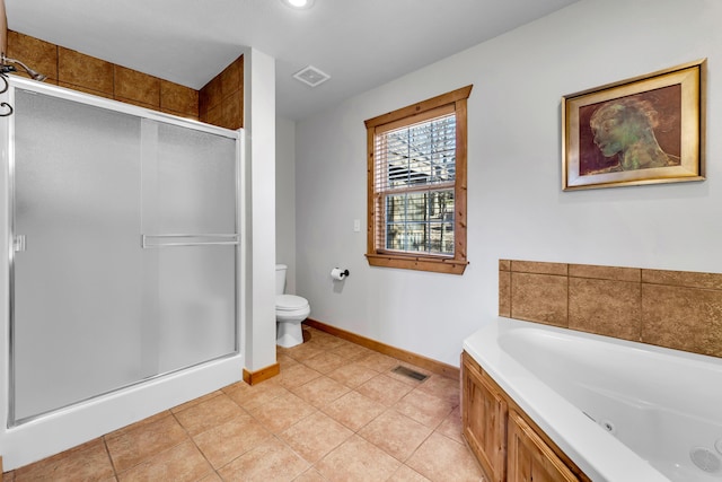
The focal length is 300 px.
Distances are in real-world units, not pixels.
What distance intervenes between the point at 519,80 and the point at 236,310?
2577mm

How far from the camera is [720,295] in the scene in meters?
1.38

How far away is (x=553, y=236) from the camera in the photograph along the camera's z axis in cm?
183

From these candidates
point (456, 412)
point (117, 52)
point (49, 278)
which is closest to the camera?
point (49, 278)

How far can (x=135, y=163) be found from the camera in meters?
1.78

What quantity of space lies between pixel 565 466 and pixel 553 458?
5 centimetres

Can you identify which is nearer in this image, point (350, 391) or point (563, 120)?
point (563, 120)

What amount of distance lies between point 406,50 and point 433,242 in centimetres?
147

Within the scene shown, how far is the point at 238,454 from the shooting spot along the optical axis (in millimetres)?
1512

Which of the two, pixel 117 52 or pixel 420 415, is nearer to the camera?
pixel 420 415

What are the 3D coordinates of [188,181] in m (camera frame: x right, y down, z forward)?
(-1.17, -0.41, 2.01)

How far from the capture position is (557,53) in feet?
5.88

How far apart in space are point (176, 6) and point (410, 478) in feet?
9.41

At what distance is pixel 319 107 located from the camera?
3.19 meters

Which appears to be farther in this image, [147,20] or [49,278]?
[147,20]

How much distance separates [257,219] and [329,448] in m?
1.55

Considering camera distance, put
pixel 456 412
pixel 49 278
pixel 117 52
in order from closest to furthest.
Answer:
1. pixel 49 278
2. pixel 456 412
3. pixel 117 52

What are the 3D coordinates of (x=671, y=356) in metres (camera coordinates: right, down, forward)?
(1.47, 0.55, 1.40)

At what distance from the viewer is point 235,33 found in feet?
6.57

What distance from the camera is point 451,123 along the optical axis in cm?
230

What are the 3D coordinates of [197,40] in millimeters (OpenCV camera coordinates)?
(-1151, -1418, 2084)

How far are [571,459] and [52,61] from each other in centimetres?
367

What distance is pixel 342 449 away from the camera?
60.8 inches
